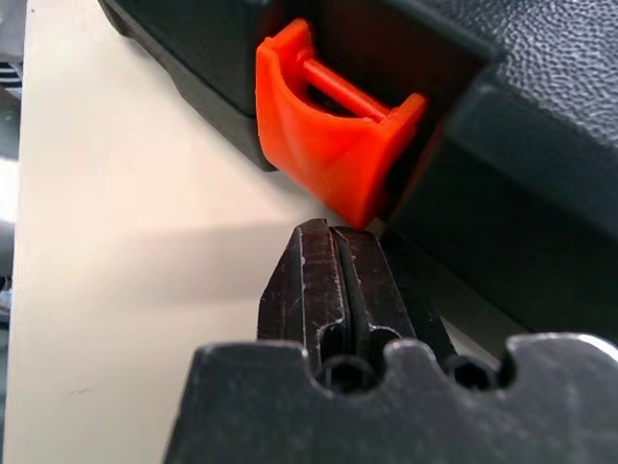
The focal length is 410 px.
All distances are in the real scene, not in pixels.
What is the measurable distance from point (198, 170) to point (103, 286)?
0.040 metres

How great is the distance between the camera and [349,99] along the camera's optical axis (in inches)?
2.78

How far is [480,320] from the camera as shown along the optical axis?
77mm

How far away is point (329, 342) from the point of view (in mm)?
61

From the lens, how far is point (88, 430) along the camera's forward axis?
87 millimetres

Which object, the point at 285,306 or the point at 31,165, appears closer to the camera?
the point at 285,306

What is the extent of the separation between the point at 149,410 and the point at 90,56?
0.385 feet

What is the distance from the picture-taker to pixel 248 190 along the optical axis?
0.113 metres

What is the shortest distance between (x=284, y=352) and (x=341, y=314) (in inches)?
0.58

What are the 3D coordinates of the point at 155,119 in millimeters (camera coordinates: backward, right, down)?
(-125, -47, -35)

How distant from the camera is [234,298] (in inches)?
3.93

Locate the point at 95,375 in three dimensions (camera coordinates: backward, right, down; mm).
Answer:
(-92, -48, 32)

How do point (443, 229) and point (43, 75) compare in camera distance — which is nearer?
point (443, 229)

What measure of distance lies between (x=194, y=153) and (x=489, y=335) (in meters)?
0.089

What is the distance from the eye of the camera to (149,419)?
0.088 meters

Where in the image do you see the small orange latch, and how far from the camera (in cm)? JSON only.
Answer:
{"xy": [333, 147], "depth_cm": 7.0}

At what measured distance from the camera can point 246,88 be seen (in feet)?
0.263

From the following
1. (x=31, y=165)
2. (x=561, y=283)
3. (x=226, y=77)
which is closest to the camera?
(x=561, y=283)
